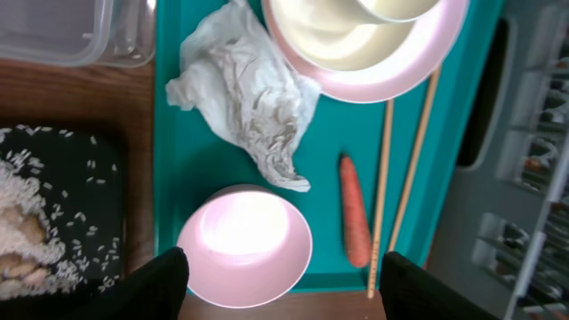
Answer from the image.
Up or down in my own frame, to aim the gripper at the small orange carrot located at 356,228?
down
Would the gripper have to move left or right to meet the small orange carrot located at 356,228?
right
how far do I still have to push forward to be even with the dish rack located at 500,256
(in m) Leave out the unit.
0.139
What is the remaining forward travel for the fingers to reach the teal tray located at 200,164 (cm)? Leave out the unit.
17.0
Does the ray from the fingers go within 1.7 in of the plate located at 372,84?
no
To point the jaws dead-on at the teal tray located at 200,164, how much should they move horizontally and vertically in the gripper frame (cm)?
7.9 to the left, then 5.0 down
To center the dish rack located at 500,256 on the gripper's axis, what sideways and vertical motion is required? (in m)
0.210 to the right, then 0.134 down
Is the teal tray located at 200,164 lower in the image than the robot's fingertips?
no
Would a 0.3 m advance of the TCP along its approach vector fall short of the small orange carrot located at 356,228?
no
